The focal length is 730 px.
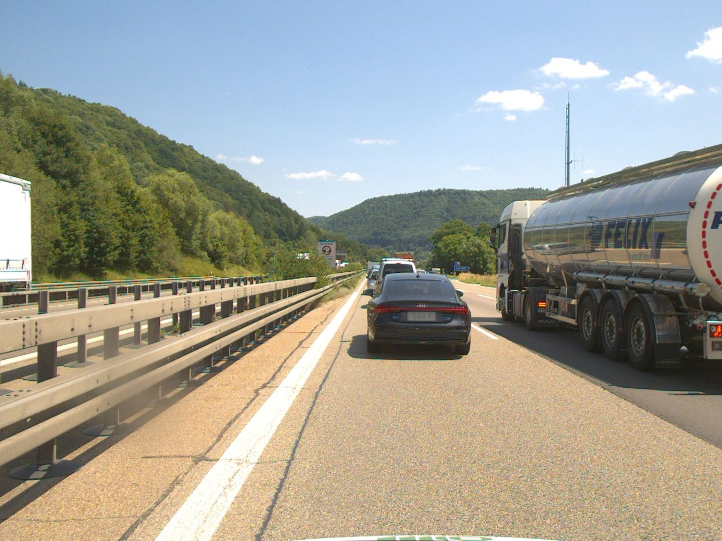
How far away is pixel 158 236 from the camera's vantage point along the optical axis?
257ft

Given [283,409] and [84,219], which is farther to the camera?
[84,219]

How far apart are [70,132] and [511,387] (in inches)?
2239

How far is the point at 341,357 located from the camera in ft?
40.6

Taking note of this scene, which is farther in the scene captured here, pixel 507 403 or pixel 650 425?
pixel 507 403

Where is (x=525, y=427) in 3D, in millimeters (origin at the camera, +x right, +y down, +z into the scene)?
(1609, 1468, 7089)

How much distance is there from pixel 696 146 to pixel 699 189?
217cm

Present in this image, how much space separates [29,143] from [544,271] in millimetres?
48484

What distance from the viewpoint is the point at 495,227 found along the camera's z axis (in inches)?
906

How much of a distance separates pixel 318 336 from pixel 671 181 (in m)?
8.22

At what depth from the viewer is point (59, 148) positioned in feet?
196

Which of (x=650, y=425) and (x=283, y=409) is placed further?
(x=283, y=409)

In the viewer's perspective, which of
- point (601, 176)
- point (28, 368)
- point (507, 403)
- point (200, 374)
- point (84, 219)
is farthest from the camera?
point (84, 219)

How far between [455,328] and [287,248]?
57.2 ft

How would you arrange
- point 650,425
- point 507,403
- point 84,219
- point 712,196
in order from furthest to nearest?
1. point 84,219
2. point 712,196
3. point 507,403
4. point 650,425

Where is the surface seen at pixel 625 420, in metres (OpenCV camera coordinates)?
(2.72, 1.47, 7.39)

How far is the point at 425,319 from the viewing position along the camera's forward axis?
12.2m

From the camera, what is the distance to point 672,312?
10.4 metres

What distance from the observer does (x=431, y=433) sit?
675 centimetres

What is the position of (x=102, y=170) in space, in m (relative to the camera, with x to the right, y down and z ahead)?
(-25.71, -9.51, 73.85)

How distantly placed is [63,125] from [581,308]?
53.1 m

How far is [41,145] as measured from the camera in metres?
57.3

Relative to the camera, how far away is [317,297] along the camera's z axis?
25603 mm
